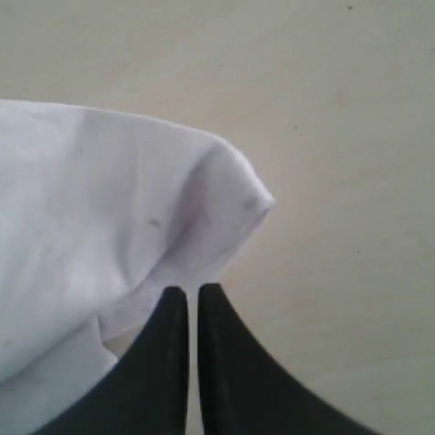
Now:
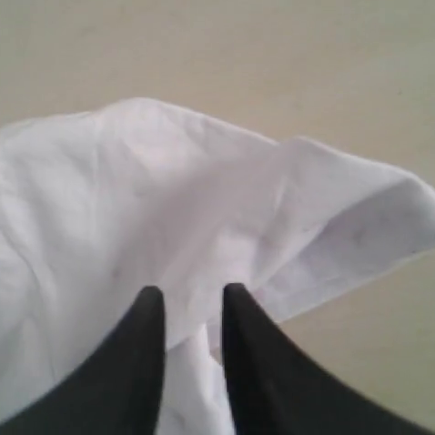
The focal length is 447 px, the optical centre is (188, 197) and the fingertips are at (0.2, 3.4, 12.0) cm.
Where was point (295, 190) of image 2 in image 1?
[135, 169]
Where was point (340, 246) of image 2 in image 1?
[197, 232]
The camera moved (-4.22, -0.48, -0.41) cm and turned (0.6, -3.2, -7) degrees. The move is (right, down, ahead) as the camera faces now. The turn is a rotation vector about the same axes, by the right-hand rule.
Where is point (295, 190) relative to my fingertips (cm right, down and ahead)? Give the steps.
Same point in image 1: (135, 169)
Lens distortion: small
Corrected for the turn = (135, 169) rotated by (-0.6, 3.2, 7) degrees = (164, 169)
Disparity in x = 164 − 295 = -131 px
Pixels from centre = 164 − 188 = -24 px
Depth = (focal length × move right − pixels from centre × move ahead) ÷ disparity = (447 × (-4.22) − (-24) × (-0.41)) ÷ (-131) = (-1886.34 − 9.84) ÷ (-131) = -1896.18 ÷ (-131) = 14.5 cm
Right of the camera = (x − centre x) × depth ÷ focal length = (295 − 188) × 14.5 ÷ 447 = 3.5 cm
Down from the camera = (y − centre y) × depth ÷ focal length = (190 − 197) × 14.5 ÷ 447 = -0.2 cm
Offset = (right, down, depth) − fingertips = (3.5, -0.2, 14.5) − (0.2, 3.4, 12.0) = (3.3, -3.6, 2.5) cm
Would closing now pinch that exact spot? no
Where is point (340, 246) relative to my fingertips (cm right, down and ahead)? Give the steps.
Same point in image 1: (197, 232)
Lens distortion: small
Corrected for the turn = (197, 232) rotated by (-0.6, 3.2, 7) degrees = (217, 239)
Disparity in x = 217 − 340 = -123 px
Pixels from centre = 217 − 188 = 29 px
Depth = (focal length × move right − pixels from centre × move ahead) ÷ disparity = (447 × (-4.22) − 29 × (-0.41)) ÷ (-123) = (-1886.34 − (-11.89)) ÷ (-123) = -1874.45 ÷ (-123) = 15.2 cm
Right of the camera = (x − centre x) × depth ÷ focal length = (340 − 188) × 15.2 ÷ 447 = 5.2 cm
Down from the camera = (y − centre y) × depth ÷ focal length = (246 − 197) × 15.2 ÷ 447 = 1.7 cm
Offset = (right, down, depth) − fingertips = (5.2, 1.7, 15.2) − (0.2, 3.4, 12.0) = (5.0, -1.7, 3.2) cm
Would closing now pinch that exact spot? no
